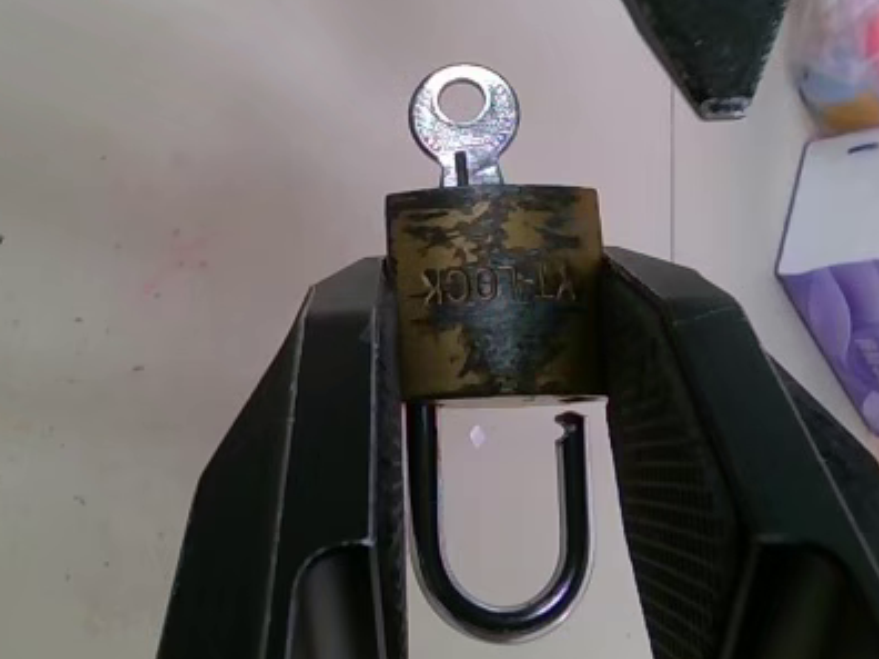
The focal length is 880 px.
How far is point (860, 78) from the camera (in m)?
0.374
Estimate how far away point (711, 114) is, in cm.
10.9
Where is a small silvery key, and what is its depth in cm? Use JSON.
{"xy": [465, 125], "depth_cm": 11.1}
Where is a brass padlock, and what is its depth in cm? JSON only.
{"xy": [496, 318], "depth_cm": 9.3}
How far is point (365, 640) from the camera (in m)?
0.062
